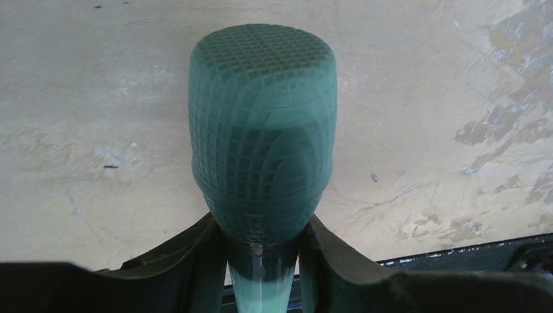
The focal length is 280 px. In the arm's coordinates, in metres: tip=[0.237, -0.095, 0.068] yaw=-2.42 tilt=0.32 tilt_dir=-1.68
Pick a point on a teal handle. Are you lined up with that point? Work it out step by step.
Teal handle: at (263, 89)
Spot straight below the gripper: (248, 142)
Error right in the picture ≈ -0.009 m, after correcting for the viewing angle (in raw pixels, the point is right of the landing spot)
Error up in the picture ≈ 0.085 m
Picture right, in the arm's axes = (cos(yaw), sin(yaw)) = (cos(-2.42), sin(-2.42)) = (-0.751, -0.661)
Picture up, in the arm's axes = (-sin(yaw), cos(yaw)) = (0.661, -0.751)
Move = error right × picture right + error up × picture up = -0.009 × (-0.751, -0.661) + 0.085 × (0.661, -0.751) = (0.063, -0.058) m
Goal = tip + move = (0.237, -0.095) + (0.063, -0.058) = (0.300, -0.153) m
Length of the move = √(0.063² + (-0.058)²) = 0.086 m
Lined up (within 0.02 m)? 0.086 ≥ 0.02, so no
